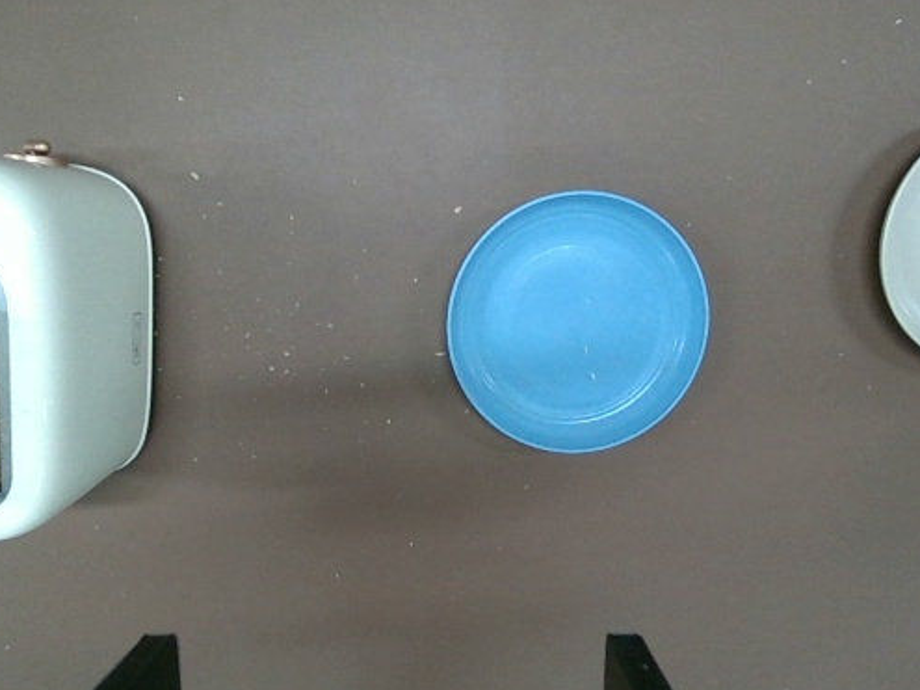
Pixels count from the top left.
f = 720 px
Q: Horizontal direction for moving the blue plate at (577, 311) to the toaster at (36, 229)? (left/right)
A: left
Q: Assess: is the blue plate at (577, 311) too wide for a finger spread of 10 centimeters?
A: yep
